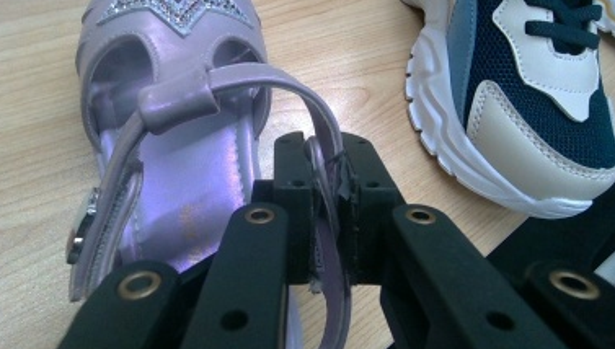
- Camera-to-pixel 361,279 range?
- Roughly 8.6 cm.
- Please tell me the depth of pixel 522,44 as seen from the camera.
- It's roughly 15.1 cm from the lens.
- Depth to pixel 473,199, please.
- Roughly 18.1 cm from the viewpoint.
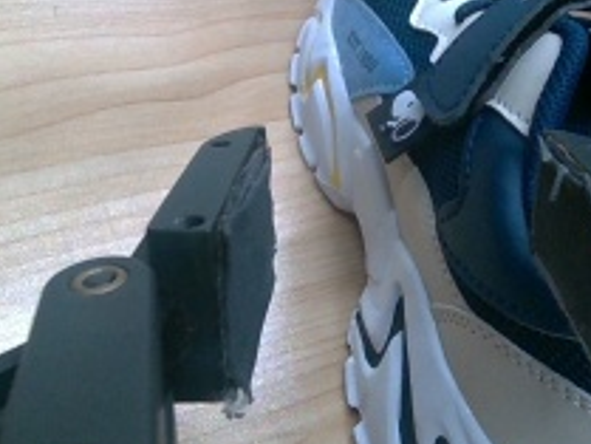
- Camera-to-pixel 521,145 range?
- Roughly 11.7 cm.
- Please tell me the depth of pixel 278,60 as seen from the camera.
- It's roughly 21.9 cm from the lens.
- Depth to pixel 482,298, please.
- Roughly 12.2 cm from the viewpoint.
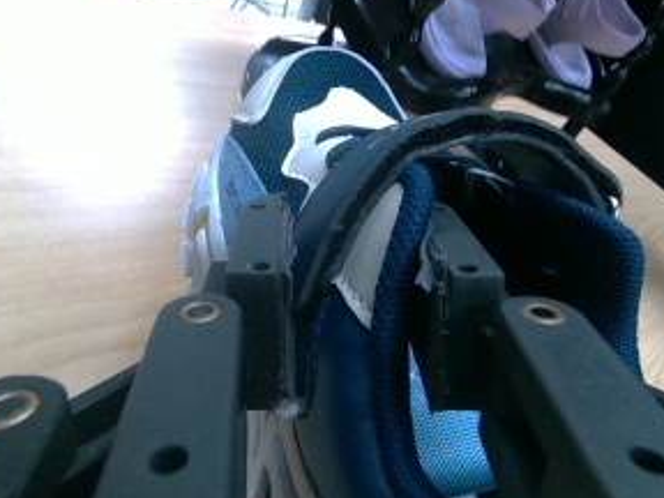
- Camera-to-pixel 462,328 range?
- Roughly 7.9 cm.
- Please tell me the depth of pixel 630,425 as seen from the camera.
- It's roughly 5.4 cm from the lens.
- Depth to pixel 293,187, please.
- Roughly 12.8 cm from the viewpoint.
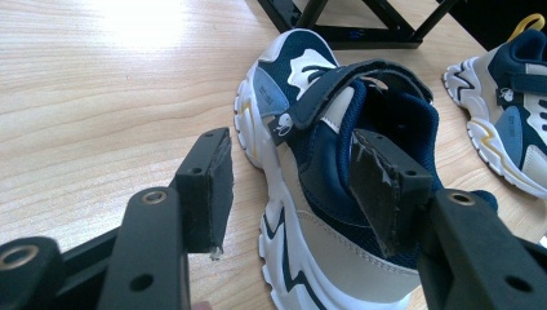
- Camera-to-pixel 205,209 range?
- Roughly 8.0 cm.
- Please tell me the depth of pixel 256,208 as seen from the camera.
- It's roughly 18.0 cm from the lens.
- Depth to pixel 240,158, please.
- Roughly 19.6 cm from the viewpoint.
